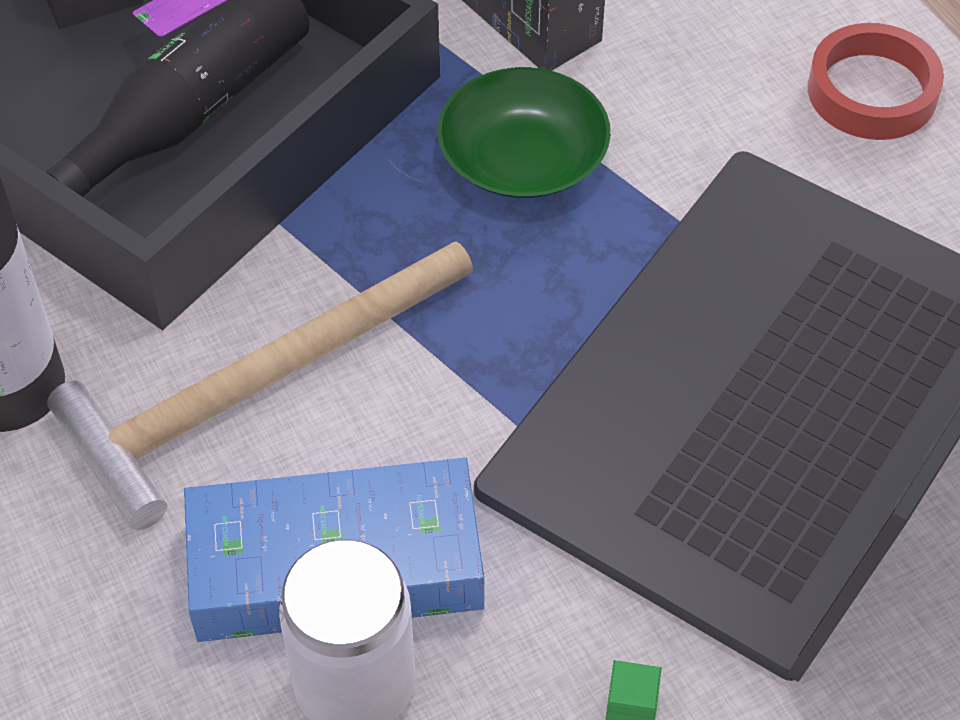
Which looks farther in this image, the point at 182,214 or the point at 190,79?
the point at 190,79

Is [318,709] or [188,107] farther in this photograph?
[188,107]

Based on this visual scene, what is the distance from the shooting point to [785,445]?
1163 mm

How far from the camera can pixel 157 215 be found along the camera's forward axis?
1.29 m

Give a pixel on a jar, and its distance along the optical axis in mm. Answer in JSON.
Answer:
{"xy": [348, 633], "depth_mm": 975}

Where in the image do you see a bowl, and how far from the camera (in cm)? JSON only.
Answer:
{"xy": [524, 132], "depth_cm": 133.0}

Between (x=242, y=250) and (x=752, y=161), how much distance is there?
0.37 metres

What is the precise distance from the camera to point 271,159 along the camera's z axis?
1231 millimetres

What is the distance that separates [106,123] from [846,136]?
534mm

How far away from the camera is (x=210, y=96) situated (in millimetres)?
1301

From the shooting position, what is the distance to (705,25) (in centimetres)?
140.0

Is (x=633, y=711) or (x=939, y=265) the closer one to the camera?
(x=633, y=711)

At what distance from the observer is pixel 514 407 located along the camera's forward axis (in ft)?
3.92

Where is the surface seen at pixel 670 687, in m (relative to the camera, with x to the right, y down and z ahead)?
(0.113, 0.195, 1.081)

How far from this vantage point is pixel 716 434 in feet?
3.83

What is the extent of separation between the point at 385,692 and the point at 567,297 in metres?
0.34

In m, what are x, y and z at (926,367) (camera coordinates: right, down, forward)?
(0.294, 0.005, 1.198)

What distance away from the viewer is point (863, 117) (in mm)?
1315

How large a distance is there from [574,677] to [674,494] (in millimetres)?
137
